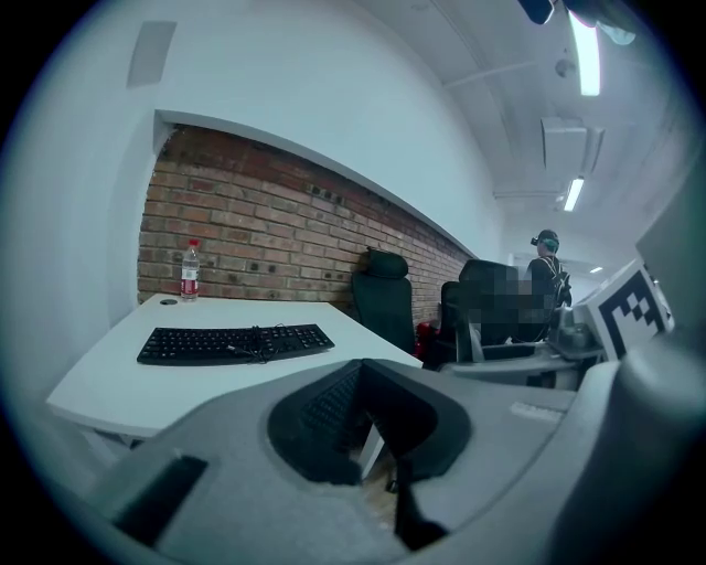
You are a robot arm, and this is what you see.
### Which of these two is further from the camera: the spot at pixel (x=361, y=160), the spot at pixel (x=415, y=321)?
spot at pixel (x=415, y=321)

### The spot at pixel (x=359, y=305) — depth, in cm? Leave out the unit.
79.6

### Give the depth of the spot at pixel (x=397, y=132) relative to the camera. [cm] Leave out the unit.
79.2

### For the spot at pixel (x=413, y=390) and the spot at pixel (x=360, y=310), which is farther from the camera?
spot at pixel (x=360, y=310)

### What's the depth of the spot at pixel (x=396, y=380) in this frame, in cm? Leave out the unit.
7.9

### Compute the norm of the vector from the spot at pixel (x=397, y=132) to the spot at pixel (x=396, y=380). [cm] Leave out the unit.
120.6

